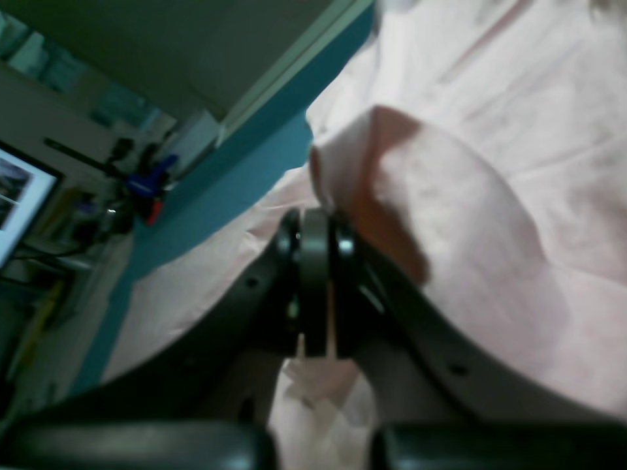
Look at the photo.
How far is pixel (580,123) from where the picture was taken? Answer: Its depth is about 16.6 centimeters.
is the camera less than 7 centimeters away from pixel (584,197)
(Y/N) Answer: N
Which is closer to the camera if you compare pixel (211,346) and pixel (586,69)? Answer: Pixel (211,346), it seems.
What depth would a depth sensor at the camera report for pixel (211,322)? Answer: About 6.9 centimeters.
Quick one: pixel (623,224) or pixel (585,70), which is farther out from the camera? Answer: The farther one is pixel (585,70).
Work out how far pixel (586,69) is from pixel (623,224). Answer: They're about 8.8 centimeters apart.
